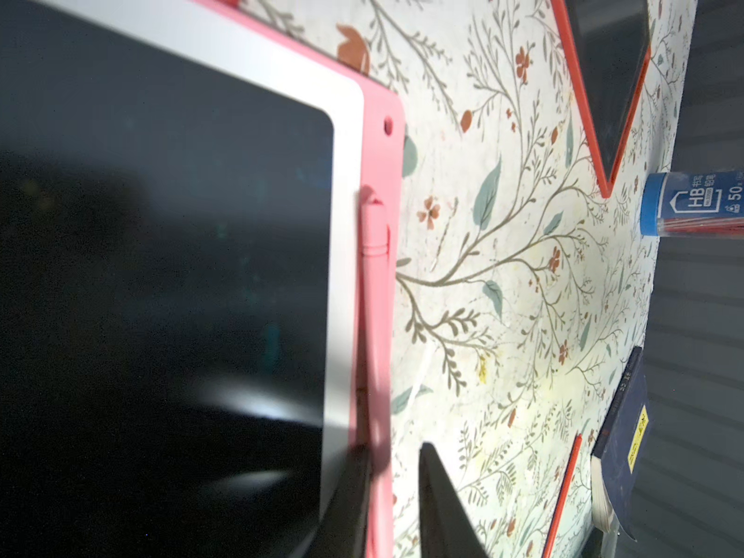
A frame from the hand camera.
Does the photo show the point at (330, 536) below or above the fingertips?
Below
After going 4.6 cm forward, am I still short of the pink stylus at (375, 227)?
No
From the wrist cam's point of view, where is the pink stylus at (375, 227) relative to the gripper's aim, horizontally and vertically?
0.5 cm left, 6.2 cm up
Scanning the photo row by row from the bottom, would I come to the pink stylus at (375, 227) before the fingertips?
No
